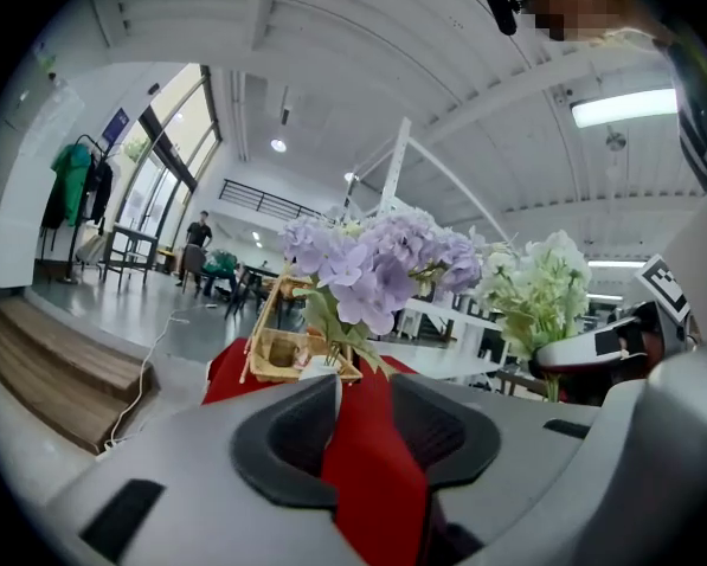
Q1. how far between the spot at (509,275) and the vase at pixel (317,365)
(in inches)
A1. 9.7in.

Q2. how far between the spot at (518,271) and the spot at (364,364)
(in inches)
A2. 20.5in.

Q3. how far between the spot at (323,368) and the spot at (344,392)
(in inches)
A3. 8.7in.

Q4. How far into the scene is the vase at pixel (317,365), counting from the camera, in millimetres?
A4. 197mm.

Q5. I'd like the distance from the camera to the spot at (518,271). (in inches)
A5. 6.3in.

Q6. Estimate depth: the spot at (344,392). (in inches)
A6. 14.1in.

